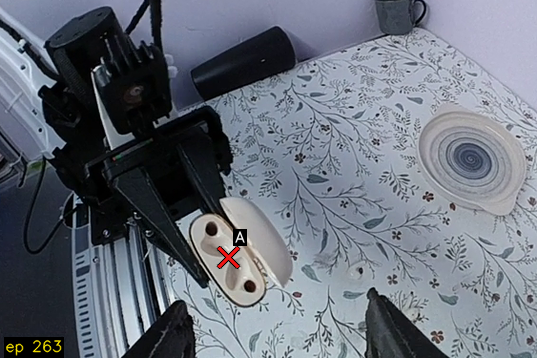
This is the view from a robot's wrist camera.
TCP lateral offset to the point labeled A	24 millimeters to the left
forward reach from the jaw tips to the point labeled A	54 millimeters
